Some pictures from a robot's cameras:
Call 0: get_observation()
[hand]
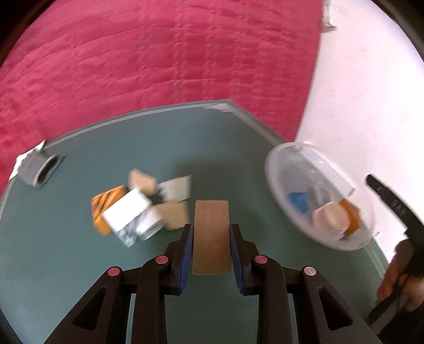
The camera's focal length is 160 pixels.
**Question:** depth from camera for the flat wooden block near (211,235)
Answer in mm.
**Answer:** 116

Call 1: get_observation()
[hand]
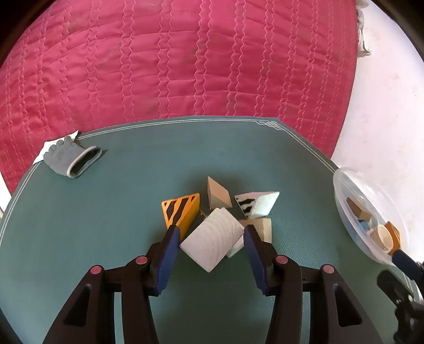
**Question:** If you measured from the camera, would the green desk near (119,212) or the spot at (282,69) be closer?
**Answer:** green desk near (119,212)

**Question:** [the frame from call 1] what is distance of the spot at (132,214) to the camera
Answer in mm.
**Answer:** 175

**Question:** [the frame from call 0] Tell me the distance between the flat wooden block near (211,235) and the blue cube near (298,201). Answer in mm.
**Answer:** 150

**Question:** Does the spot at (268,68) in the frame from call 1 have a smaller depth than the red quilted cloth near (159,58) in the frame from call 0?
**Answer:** No

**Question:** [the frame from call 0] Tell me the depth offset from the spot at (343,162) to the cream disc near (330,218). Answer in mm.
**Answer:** -437

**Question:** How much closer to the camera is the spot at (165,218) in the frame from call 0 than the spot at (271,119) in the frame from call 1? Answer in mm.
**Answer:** 314

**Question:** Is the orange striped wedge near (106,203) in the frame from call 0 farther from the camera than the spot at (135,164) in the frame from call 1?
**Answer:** No

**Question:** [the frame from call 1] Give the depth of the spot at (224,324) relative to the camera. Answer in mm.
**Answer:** 98

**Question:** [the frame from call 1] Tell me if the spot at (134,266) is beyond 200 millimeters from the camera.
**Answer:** No

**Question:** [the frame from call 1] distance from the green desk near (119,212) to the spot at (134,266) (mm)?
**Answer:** 127

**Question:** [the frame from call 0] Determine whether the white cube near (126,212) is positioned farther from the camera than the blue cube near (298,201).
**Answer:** No

